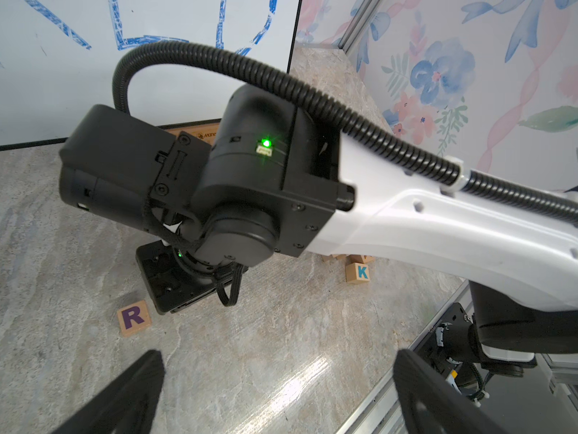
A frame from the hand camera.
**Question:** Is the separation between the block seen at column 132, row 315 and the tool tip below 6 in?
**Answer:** No.

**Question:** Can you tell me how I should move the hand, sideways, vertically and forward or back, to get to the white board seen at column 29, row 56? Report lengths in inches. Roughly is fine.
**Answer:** Left by 10 in, up by 5 in and forward by 9 in.

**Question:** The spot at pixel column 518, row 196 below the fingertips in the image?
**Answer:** No.

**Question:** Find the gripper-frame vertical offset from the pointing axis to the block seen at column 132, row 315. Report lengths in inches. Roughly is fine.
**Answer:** Down by 5 in.

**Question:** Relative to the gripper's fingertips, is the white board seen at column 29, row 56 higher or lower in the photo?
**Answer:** Higher.

